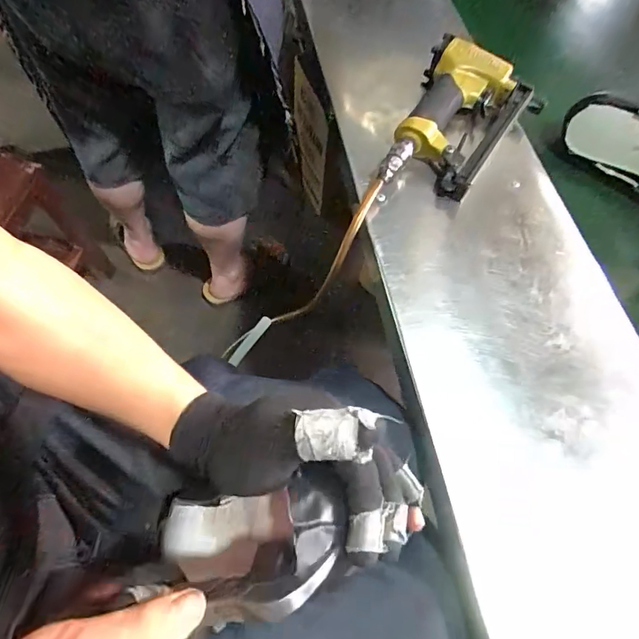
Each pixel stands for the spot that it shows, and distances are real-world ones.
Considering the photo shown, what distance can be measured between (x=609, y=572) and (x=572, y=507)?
5.3 cm

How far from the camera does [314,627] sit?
331 millimetres

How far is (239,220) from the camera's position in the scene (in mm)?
894

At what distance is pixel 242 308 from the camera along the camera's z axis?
4.004 feet

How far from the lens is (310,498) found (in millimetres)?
246

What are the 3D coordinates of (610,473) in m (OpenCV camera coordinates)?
(0.239, 0.127, 0.376)

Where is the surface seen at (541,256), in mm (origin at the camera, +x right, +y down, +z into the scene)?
(226, -65, 460)

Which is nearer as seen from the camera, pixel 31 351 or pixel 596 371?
pixel 31 351

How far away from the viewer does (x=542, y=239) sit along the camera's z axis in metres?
0.473

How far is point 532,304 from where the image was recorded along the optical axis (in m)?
0.434

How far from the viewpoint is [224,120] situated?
720 mm

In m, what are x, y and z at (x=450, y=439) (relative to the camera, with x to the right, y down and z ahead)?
(0.112, 0.102, 0.390)

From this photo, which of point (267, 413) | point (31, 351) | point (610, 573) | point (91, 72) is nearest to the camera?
point (267, 413)

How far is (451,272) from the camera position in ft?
1.450

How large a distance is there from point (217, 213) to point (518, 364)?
65.0 centimetres

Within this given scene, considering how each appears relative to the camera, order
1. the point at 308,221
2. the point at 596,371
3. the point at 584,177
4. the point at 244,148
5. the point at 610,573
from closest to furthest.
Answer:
the point at 610,573, the point at 596,371, the point at 584,177, the point at 244,148, the point at 308,221

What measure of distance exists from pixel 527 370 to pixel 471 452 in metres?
0.088

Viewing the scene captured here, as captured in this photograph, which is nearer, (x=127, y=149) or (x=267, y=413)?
(x=267, y=413)

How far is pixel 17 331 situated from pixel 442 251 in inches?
14.35

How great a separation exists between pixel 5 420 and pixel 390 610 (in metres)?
0.340

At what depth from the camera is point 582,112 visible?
526mm

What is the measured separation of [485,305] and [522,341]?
1.81 inches

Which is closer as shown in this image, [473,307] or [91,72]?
[473,307]
